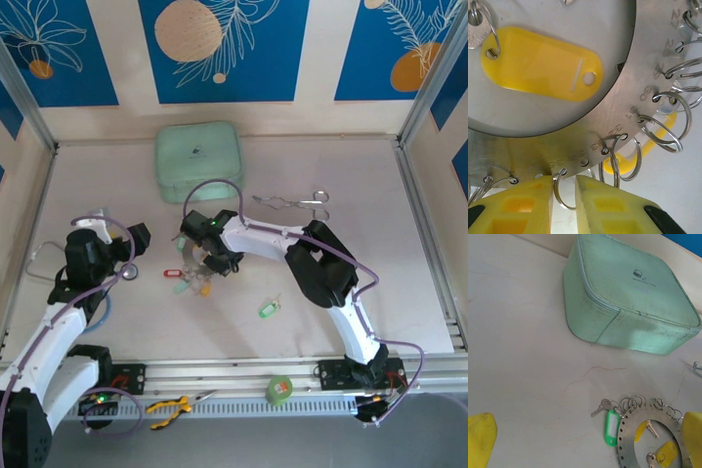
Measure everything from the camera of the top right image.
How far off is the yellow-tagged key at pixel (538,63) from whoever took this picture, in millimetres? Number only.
74
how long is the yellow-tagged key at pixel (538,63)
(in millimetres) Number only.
49
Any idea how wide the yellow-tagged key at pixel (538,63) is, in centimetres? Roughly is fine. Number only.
2
